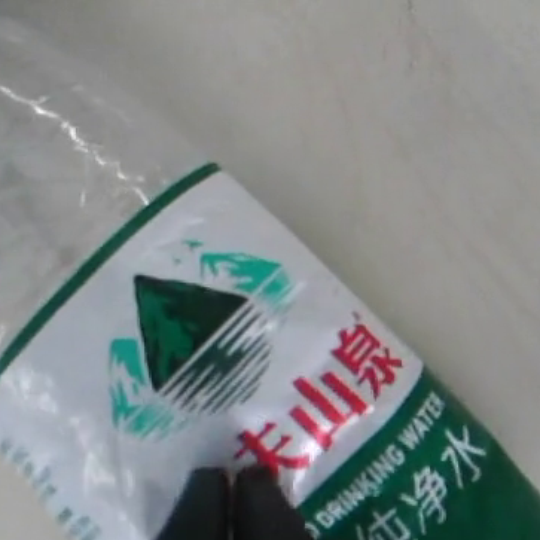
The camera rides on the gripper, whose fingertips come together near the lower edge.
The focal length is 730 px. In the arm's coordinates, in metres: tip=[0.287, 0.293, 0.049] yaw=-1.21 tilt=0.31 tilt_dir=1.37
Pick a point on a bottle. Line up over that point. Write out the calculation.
Bottle: pixel (217, 326)
Spot straight below the gripper: (292, 426)
Gap right in the image ≈ -0.007 m
Gap up in the image ≈ 0.028 m
Image right, in the arm's axes = (cos(yaw), sin(yaw)) = (cos(-1.21), sin(-1.21)) = (0.353, -0.936)
Image up, in the arm's axes = (-sin(yaw), cos(yaw)) = (0.936, 0.353)
Move = gap right · image right + gap up · image up = -0.007 · (0.353, -0.936) + 0.028 · (0.936, 0.353) = (0.024, 0.016) m
New position = tip + move = (0.287, 0.293) + (0.024, 0.016) = (0.311, 0.309) m
Length of the move = √(0.024² + 0.016²) = 0.029 m
Lined up before the move (within 0.02 m)? 0.029 ≥ 0.02, so no
